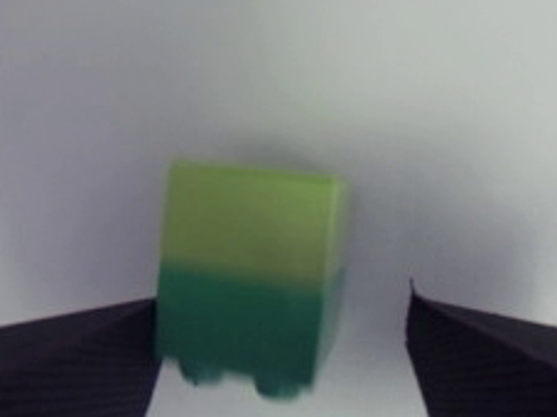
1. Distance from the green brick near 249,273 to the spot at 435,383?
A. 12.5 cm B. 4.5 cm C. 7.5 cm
B
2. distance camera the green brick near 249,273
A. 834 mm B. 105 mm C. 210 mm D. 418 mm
B
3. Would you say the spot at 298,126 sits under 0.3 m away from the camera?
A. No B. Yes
B
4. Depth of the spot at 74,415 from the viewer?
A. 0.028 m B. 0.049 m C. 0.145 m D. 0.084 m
D
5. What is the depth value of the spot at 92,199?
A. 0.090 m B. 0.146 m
B
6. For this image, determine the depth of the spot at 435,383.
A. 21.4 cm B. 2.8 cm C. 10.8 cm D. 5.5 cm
C
